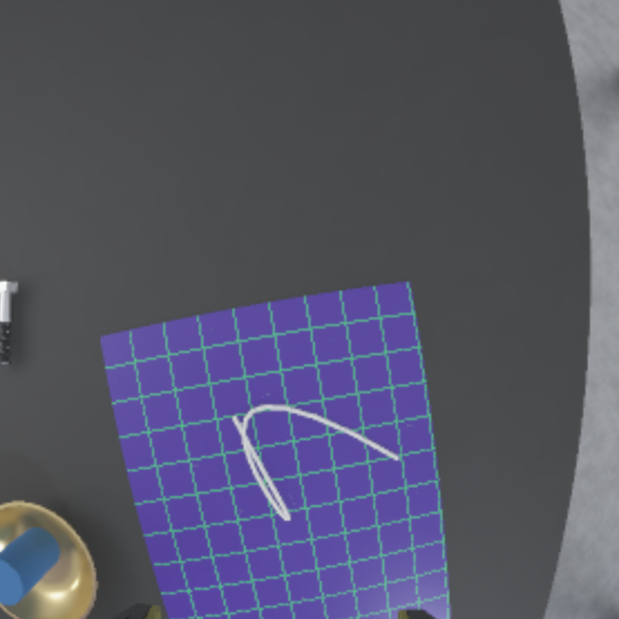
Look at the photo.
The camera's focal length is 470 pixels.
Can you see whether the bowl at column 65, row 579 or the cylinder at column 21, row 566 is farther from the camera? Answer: bowl
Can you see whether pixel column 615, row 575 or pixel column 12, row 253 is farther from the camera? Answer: pixel column 615, row 575
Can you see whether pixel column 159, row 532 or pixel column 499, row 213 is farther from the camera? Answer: pixel column 499, row 213
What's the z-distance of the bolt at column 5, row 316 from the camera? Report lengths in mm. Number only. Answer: 323
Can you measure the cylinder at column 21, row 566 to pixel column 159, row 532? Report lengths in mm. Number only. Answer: 115
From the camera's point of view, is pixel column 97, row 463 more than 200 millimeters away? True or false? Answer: True
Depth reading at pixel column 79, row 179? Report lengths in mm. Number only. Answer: 354
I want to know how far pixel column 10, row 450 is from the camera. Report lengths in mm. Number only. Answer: 324
